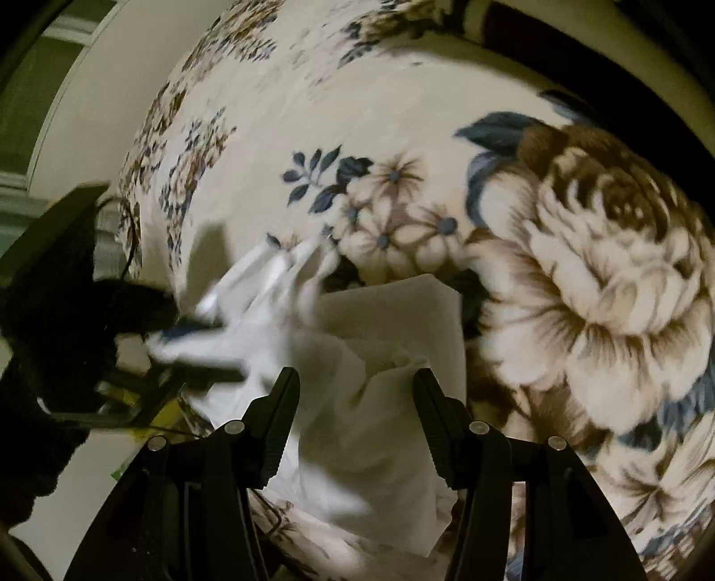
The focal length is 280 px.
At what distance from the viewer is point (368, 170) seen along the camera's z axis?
0.198 metres

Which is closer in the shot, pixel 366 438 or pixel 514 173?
pixel 366 438

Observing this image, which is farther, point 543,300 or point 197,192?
point 197,192

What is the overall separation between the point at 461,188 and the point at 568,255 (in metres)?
0.083

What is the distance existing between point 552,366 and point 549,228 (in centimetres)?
8.5

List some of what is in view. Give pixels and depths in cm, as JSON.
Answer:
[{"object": "blanket", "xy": [581, 269], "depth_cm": 12.4}]

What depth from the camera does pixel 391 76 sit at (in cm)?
18.8

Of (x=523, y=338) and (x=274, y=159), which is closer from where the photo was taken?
(x=523, y=338)

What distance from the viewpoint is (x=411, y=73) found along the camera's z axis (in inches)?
6.99

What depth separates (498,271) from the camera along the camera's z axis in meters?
0.153

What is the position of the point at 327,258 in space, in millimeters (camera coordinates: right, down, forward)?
(-22, -37, 212)

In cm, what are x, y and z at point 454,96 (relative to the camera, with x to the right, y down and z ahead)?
(7.8, -16.6, 16.0)

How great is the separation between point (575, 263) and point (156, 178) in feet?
2.341

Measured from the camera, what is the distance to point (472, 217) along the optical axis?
160mm

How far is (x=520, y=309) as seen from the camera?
0.477 feet

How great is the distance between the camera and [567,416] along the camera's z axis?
0.410 feet

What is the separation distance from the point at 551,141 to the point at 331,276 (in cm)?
19.7

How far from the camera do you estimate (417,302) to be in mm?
152
